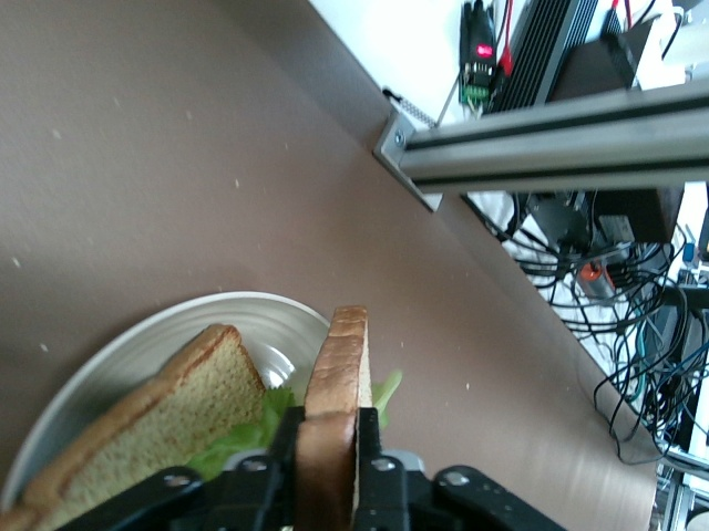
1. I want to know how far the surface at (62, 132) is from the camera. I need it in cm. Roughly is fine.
Around 19 cm.
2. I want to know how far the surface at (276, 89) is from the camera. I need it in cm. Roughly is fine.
Around 27 cm.
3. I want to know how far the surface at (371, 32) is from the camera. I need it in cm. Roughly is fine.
Around 32 cm.
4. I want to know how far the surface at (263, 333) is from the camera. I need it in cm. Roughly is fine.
Around 26 cm.
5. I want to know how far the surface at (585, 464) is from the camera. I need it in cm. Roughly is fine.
Around 72 cm.
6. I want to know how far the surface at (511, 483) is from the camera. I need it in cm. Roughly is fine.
Around 54 cm.
